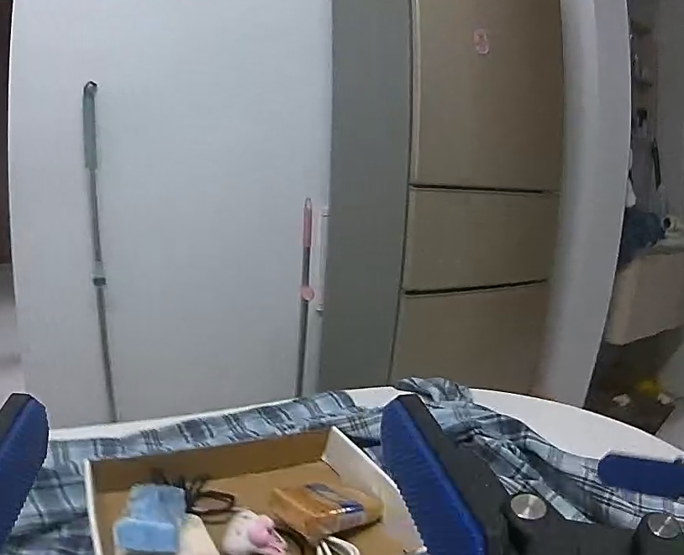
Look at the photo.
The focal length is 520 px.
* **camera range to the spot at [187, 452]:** 0.4 m
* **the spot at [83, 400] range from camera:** 1.4 m
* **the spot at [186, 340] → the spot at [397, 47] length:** 1.0 m
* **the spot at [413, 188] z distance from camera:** 1.2 m
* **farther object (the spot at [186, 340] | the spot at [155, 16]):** the spot at [186, 340]
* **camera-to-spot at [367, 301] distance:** 1.4 m
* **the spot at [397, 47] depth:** 1.2 m
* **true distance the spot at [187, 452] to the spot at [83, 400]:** 1.2 m
